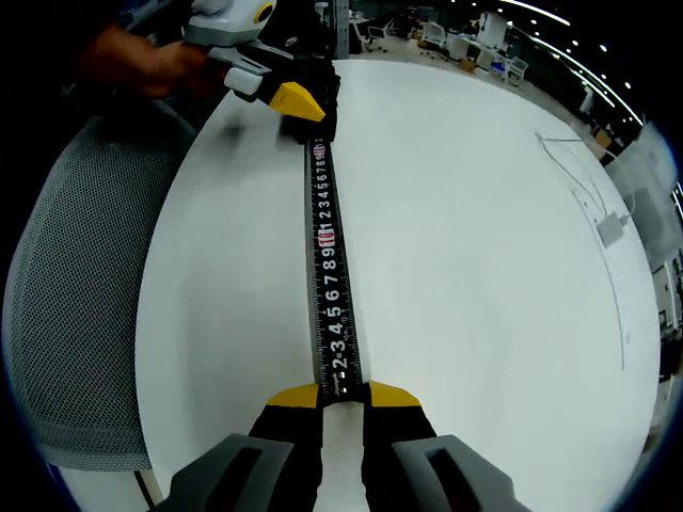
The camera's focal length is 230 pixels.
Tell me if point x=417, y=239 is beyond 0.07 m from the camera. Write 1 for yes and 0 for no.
1

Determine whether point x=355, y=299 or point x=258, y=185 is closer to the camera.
point x=355, y=299

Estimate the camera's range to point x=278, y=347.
0.129 m

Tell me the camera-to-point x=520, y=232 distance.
0.155 m

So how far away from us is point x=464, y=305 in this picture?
0.135 m

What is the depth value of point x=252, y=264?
0.149 m

